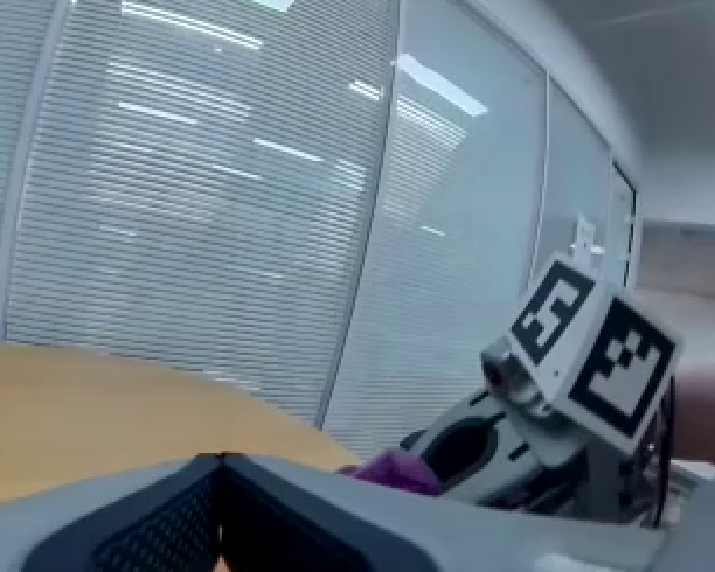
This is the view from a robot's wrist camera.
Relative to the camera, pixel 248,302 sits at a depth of 107.7 centimeters.
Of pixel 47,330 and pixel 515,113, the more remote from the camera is pixel 515,113.
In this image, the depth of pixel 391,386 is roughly 150.3 centimeters.
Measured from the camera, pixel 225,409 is 68.9 centimeters away.
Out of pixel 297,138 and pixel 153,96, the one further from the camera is pixel 297,138.
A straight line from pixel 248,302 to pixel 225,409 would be 45.0 centimeters long.
